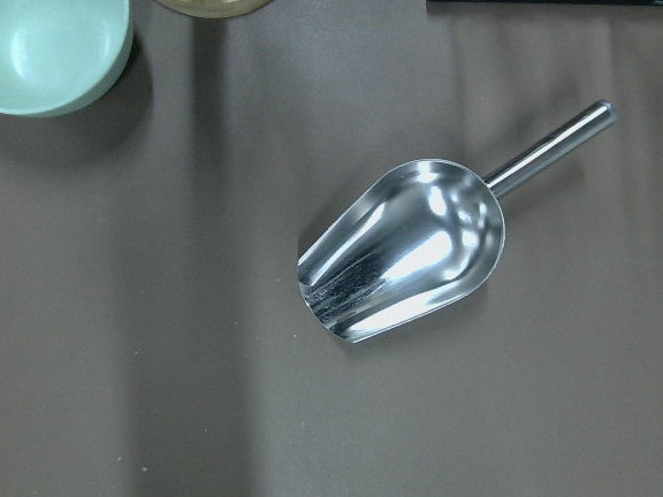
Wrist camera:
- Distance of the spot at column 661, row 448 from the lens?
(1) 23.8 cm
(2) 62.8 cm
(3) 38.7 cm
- 3
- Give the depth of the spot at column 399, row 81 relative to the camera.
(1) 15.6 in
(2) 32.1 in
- 1
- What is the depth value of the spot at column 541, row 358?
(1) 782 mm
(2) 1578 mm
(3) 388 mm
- 3
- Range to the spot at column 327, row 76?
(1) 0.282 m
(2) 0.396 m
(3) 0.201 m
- 2
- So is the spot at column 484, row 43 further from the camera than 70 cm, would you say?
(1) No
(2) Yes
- 1
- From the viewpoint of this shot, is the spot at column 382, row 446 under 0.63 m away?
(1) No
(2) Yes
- 2
